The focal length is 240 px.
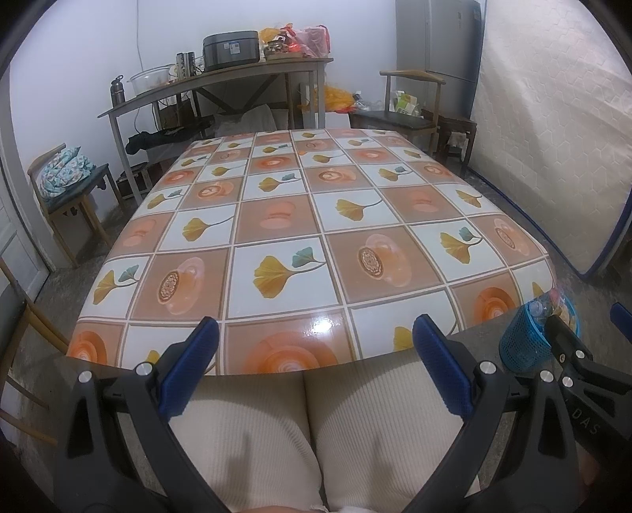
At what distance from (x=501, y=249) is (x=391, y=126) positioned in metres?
1.09

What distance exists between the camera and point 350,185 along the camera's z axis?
35.6 centimetres

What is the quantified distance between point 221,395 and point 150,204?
1.107 feet

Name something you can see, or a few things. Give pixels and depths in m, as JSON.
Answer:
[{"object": "table", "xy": [316, 221], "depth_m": 0.287}]

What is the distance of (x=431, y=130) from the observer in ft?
3.78

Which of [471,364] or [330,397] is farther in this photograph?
[330,397]

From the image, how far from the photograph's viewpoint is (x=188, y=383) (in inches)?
2.70

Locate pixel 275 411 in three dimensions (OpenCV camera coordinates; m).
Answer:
(-0.037, 0.142, 0.181)

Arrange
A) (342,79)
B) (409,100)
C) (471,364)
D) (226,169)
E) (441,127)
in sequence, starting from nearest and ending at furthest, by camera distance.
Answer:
(471,364)
(226,169)
(441,127)
(409,100)
(342,79)

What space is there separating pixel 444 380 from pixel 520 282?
0.23 metres

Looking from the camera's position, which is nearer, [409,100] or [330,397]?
[330,397]

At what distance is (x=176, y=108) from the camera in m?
1.39

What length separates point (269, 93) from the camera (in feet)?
5.37

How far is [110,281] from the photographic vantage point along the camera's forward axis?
0.20 m

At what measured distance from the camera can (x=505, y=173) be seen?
1.27 metres

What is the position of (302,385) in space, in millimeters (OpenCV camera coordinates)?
(-15, 141, 229)

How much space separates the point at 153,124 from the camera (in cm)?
134.1

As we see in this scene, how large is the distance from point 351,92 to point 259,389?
7.954 ft
